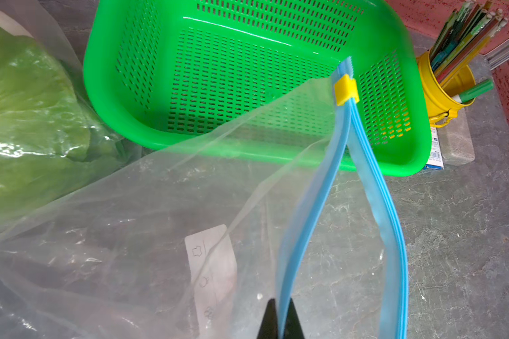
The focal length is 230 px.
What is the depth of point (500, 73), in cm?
64.7
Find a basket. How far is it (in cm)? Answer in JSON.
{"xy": [383, 24], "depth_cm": 34.6}
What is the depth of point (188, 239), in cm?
25.7
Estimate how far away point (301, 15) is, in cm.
34.0
